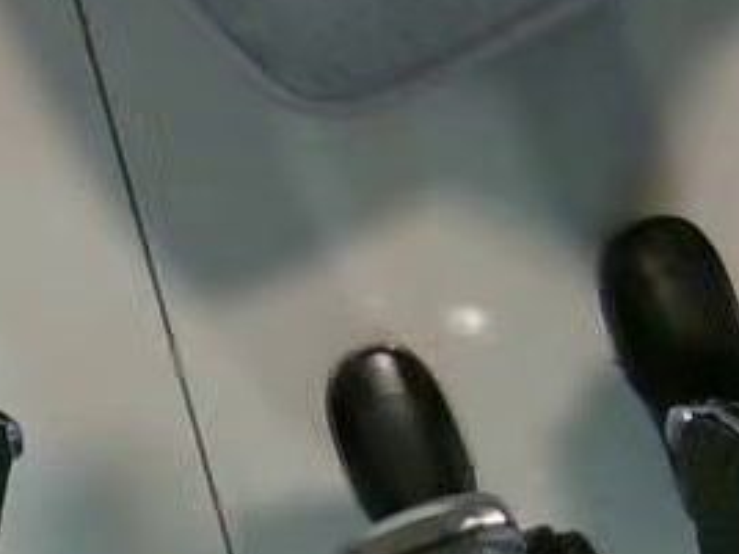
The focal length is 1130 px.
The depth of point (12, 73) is 25.0 inches.
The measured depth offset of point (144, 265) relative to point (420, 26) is 12.9 inches.
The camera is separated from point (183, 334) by 25.7 inches.
